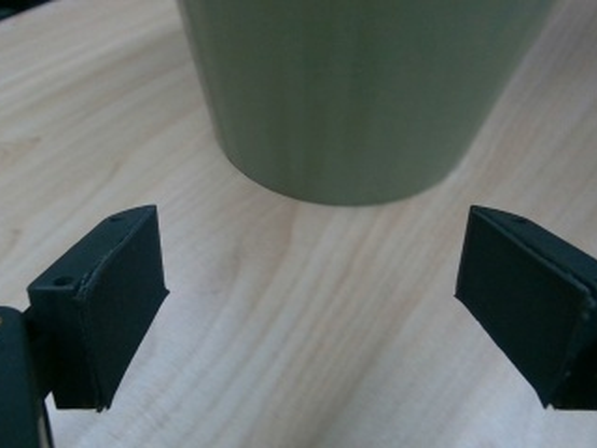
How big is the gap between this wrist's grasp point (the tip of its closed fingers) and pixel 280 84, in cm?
8.4

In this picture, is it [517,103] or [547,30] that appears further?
[547,30]

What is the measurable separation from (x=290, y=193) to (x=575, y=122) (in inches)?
7.74

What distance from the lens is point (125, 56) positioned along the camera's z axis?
0.312 metres

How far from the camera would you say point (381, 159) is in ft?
0.638

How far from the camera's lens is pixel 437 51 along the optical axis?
0.153 m

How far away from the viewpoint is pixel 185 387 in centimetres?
16.1

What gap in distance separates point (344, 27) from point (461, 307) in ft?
0.419

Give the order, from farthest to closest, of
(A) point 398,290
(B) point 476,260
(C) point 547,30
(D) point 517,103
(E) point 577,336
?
(C) point 547,30 → (D) point 517,103 → (A) point 398,290 → (B) point 476,260 → (E) point 577,336

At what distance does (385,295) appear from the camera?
0.187 metres

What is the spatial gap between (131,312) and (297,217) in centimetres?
13.7

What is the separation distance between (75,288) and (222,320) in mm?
117

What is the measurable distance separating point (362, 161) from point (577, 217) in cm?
12.0

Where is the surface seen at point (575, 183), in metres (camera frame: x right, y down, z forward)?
(0.155, -0.023, 0.233)

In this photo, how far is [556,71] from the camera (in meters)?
0.307

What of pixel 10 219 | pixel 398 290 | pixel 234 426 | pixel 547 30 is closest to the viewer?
pixel 234 426

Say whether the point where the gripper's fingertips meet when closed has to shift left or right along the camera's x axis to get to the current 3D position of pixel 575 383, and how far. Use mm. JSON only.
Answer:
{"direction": "right", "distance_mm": 45}

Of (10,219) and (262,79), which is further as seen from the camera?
(10,219)

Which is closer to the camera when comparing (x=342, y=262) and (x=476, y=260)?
(x=476, y=260)

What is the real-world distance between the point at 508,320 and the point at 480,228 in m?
0.021

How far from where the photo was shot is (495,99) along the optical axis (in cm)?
20.4

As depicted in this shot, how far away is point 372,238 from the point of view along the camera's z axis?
207 mm

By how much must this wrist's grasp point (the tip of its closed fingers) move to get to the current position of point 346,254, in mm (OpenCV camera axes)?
(19, 13, 89)

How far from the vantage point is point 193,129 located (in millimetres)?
257

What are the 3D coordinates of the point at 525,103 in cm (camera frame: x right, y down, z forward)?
(15.4, -8.2, 28.1)

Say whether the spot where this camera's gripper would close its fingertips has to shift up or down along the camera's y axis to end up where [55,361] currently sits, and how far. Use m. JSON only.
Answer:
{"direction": "down", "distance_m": 0.022}

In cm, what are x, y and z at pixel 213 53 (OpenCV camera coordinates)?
(-3.7, -7.5, 17.6)
